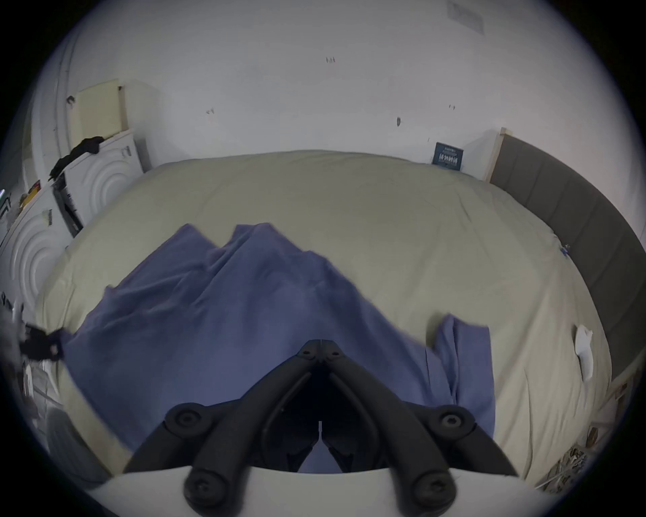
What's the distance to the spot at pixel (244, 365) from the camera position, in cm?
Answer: about 16.0 centimeters
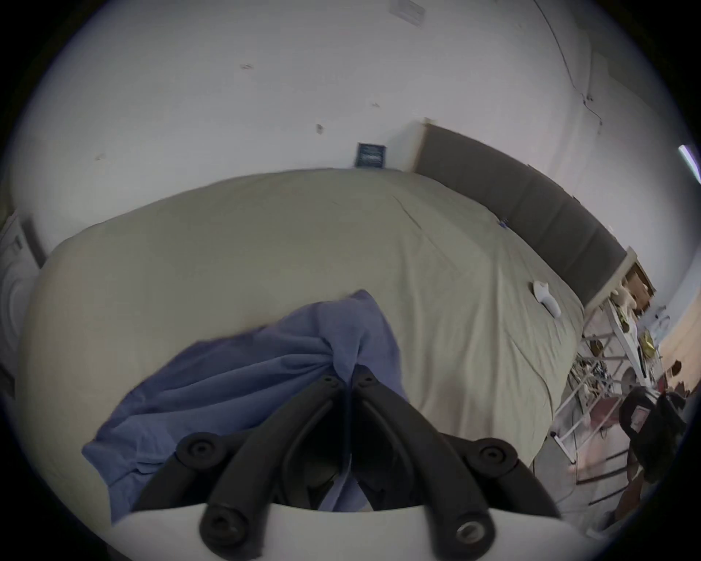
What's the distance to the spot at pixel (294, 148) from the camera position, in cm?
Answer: about 75.8 centimeters
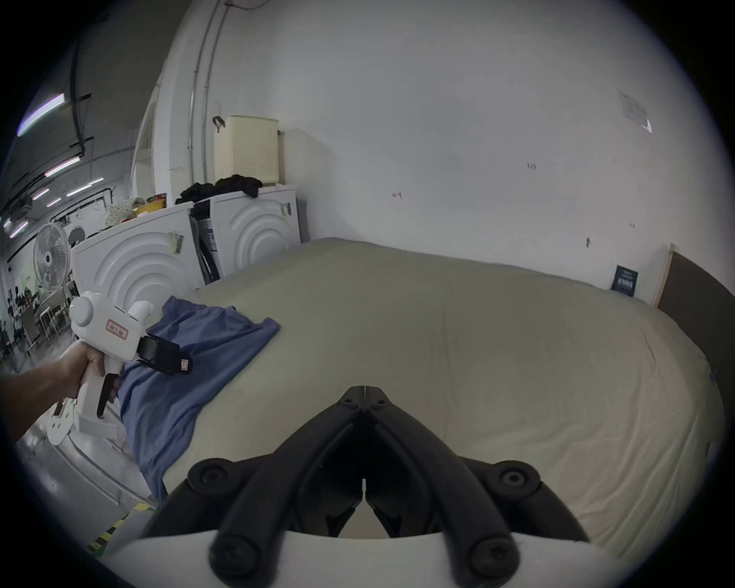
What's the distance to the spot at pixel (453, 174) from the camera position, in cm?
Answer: about 84.5 centimeters
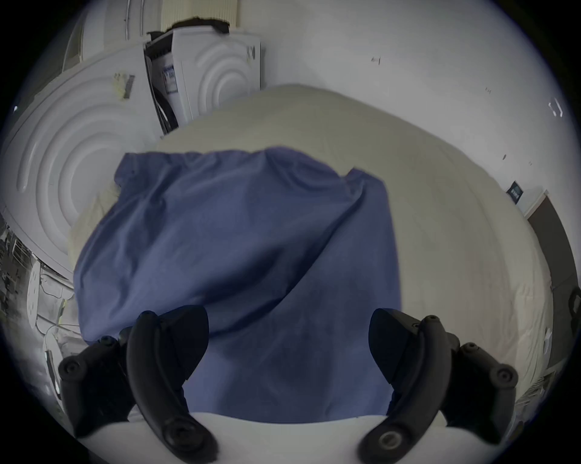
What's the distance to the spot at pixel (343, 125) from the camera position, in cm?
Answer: about 32.6 centimeters
